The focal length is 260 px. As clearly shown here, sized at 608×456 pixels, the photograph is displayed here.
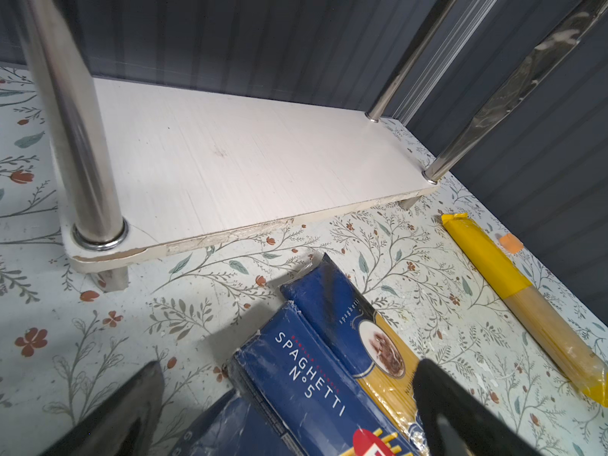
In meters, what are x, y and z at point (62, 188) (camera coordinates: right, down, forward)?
(-0.165, -0.025, 0.165)

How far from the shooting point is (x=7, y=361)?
0.498ft

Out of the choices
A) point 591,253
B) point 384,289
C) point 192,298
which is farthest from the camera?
point 591,253

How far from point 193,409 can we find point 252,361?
0.054 metres

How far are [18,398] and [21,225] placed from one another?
128 mm

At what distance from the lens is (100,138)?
115 millimetres

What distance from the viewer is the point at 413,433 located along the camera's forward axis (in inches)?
8.54

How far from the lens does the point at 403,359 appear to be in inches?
10.16

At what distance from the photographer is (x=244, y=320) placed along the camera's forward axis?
0.234 meters

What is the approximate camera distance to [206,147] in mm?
253

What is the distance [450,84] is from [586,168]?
1.186 ft

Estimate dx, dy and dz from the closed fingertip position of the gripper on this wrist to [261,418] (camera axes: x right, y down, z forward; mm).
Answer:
(-17, 45, 43)

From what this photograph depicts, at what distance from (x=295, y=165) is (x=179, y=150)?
125mm

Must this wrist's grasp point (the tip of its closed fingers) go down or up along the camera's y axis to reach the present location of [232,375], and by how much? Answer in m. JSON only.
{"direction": "down", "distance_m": 0.054}

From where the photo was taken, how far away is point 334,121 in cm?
42.4

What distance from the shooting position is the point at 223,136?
0.275 m

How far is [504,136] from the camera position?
2.171ft

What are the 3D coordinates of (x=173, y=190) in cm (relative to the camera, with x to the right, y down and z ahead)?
(-10.7, -2.8, 20.5)

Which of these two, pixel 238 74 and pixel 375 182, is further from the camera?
pixel 238 74

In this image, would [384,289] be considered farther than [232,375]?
Yes

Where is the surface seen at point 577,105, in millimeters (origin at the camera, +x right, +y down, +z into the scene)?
(566, -239, 568)

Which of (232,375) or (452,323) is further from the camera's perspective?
(452,323)

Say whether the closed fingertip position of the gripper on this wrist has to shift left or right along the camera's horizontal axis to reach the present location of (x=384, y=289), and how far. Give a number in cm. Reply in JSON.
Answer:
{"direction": "right", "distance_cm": 10.9}

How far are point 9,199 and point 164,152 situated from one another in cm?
13.4

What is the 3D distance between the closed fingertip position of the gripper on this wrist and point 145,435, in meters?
0.048

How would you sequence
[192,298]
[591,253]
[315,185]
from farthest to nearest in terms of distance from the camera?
1. [591,253]
2. [315,185]
3. [192,298]

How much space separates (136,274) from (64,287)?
0.048m
